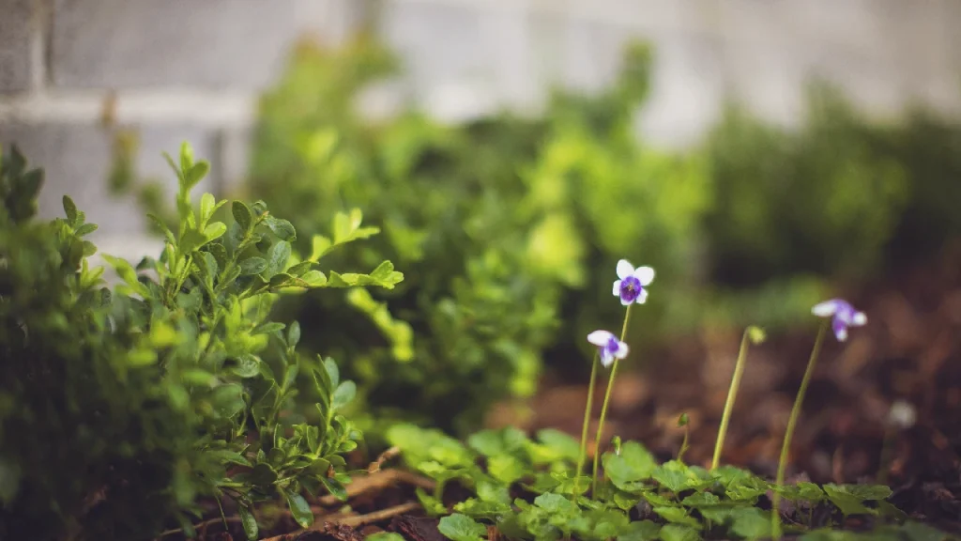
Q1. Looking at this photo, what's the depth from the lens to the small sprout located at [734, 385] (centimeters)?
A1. 37.9

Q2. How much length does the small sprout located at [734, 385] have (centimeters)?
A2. 6.1

